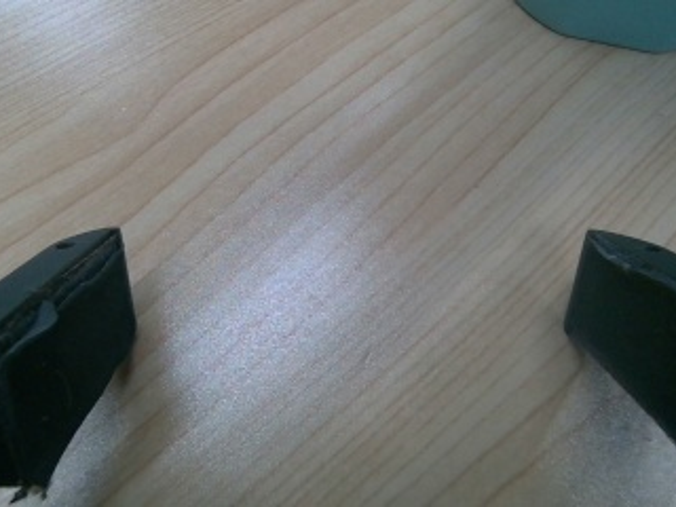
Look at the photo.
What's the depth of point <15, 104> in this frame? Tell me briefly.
Point <15, 104> sits about 0.116 metres away.
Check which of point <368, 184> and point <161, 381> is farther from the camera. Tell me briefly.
point <368, 184>
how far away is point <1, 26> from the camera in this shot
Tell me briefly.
Its depth is about 0.126 metres.
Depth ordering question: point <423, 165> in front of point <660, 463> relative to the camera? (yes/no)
No.
